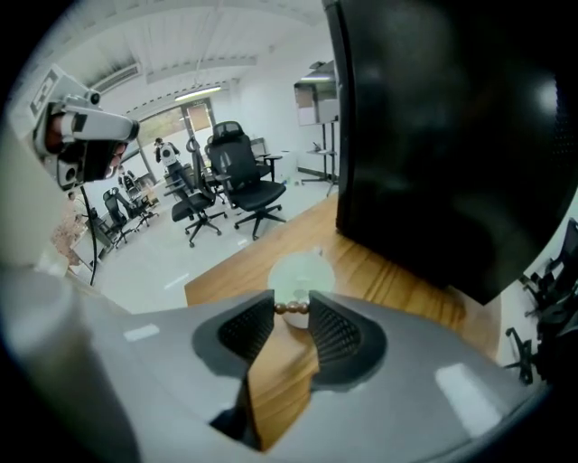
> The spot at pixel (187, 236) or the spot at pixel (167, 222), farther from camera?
spot at pixel (167, 222)
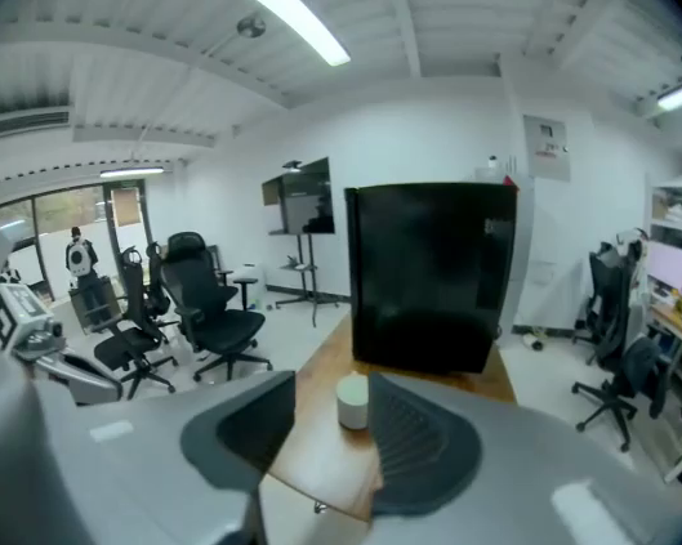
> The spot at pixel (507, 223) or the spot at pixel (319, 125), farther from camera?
spot at pixel (319, 125)
